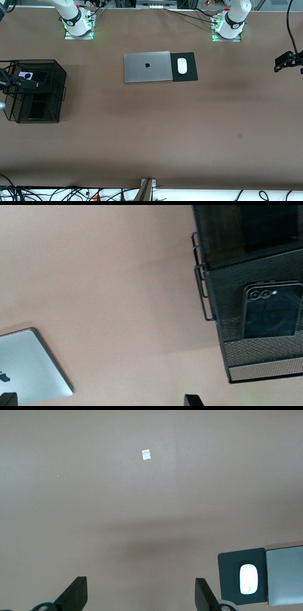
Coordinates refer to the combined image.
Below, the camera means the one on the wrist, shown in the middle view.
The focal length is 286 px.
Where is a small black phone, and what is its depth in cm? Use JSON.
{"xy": [272, 310], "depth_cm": 37.2}
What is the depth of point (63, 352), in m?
0.65
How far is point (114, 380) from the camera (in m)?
0.68
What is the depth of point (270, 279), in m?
0.36
